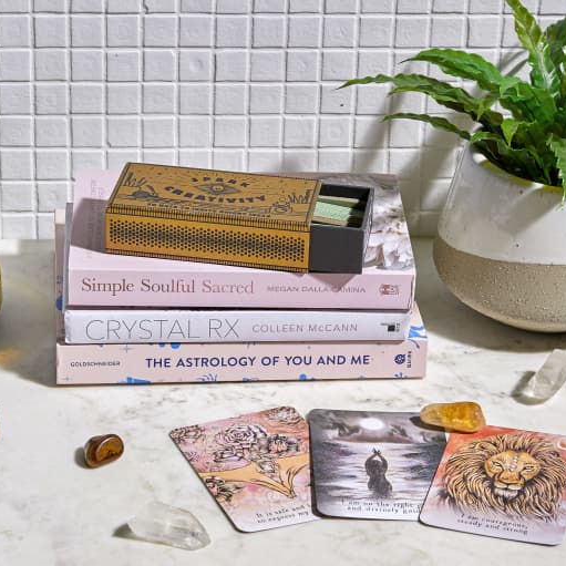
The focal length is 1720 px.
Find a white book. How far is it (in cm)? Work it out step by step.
Position in the image: (230, 325)
Edge pixels: (64, 325), (407, 325)
Size in the image = 407 − 64 = 343 px
Actual size ≈ 20.6 cm
Distance = focal length × actual size / size in the image = 1720 × 20.6 / 343 = 103.3 cm
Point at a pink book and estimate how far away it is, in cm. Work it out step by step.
Position in the image: (232, 357)
Edge pixels: (59, 347), (424, 363)
Size in the image = √((424 − 59)² + (363 − 347)²) = 365 px
Actual size ≈ 22.2 cm
Distance = focal length × actual size / size in the image = 1720 × 22.2 / 365 = 104.6 cm
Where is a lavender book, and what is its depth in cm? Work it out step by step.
Position in the image: (237, 280)
Edge pixels: (68, 264), (413, 267)
Size in the image = √((413 − 68)² + (267 − 264)²) = 345 px
Actual size ≈ 20.7 cm
Distance = focal length × actual size / size in the image = 1720 × 20.7 / 345 = 103.2 cm
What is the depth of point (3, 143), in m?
1.187
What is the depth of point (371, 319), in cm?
103.6
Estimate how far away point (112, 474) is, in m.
0.957
